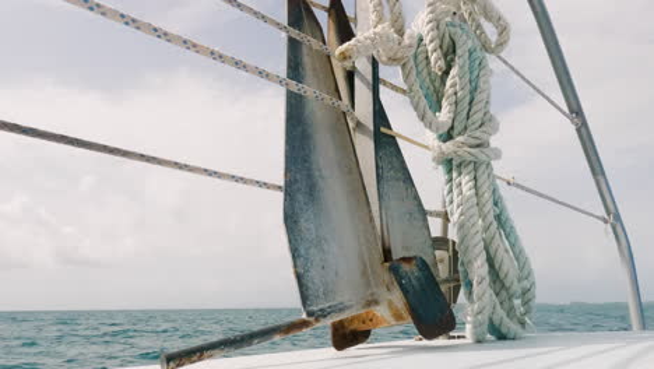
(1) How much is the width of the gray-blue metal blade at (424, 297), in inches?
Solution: Best guess: 1.7 inches.
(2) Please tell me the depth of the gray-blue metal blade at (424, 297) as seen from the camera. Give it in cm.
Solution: Roughly 96.3 centimetres from the viewpoint.
